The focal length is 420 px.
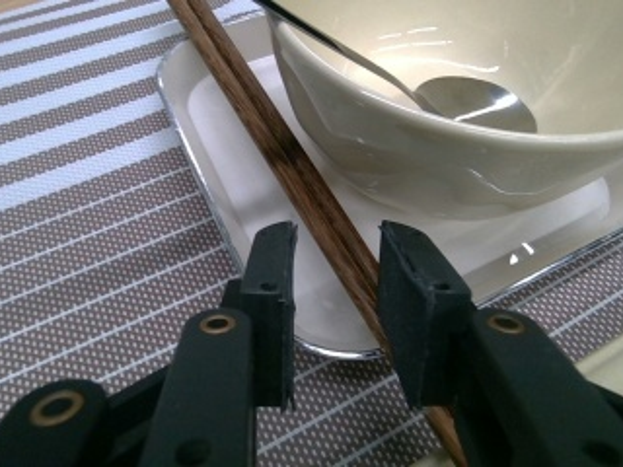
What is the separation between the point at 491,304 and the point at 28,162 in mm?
178

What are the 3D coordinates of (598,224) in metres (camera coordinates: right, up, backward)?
(0.101, 0.003, -0.152)

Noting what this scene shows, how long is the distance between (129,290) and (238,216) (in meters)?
0.044

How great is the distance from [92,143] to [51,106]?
3.1 centimetres

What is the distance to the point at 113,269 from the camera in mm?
138

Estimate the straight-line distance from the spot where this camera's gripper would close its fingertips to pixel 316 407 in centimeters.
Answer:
4.2

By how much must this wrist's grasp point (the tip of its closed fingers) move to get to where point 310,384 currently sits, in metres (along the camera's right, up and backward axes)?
(-0.005, -0.036, -0.009)

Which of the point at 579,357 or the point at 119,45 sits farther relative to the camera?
the point at 119,45

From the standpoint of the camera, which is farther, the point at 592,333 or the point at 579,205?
the point at 579,205

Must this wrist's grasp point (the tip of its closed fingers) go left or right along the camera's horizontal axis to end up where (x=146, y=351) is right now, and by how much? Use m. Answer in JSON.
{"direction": "left", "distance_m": 0.055}

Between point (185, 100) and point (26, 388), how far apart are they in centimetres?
12.1

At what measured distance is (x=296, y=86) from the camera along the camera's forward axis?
10.9 cm

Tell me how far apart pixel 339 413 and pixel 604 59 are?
0.139 meters

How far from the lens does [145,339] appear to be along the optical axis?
127mm

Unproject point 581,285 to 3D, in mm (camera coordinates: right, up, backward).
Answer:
(89, -17, -143)

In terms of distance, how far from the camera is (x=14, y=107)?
0.175 metres

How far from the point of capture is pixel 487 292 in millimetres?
138

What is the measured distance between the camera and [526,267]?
14.4cm

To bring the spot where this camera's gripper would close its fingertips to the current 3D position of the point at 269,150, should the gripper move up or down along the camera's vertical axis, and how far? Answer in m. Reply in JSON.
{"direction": "up", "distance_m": 0.035}

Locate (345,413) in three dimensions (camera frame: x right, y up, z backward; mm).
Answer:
(9, -50, -119)

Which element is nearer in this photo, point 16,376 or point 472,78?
point 16,376

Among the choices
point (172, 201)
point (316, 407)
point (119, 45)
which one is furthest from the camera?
point (119, 45)

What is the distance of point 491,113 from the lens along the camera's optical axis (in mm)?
163

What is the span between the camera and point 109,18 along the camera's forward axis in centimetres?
20.9

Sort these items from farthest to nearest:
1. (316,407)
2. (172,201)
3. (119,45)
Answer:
(119,45) → (172,201) → (316,407)

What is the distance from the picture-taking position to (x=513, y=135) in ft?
0.278

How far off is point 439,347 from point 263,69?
0.530 feet
